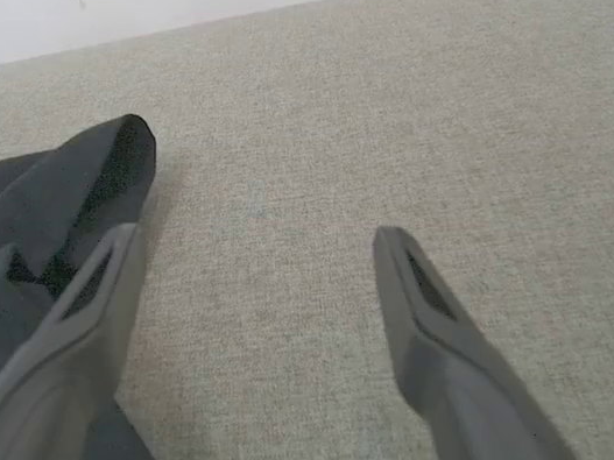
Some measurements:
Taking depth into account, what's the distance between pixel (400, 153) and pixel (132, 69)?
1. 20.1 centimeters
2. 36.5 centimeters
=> 1. 20.1 centimeters
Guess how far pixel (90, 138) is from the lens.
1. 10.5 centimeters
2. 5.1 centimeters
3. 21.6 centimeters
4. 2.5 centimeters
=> 3. 21.6 centimeters
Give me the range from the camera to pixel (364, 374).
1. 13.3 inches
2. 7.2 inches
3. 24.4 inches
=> 2. 7.2 inches
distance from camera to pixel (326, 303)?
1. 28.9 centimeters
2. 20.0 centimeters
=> 2. 20.0 centimeters
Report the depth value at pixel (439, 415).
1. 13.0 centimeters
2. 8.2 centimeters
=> 2. 8.2 centimeters
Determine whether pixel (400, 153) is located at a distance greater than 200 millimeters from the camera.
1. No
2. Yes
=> 2. Yes
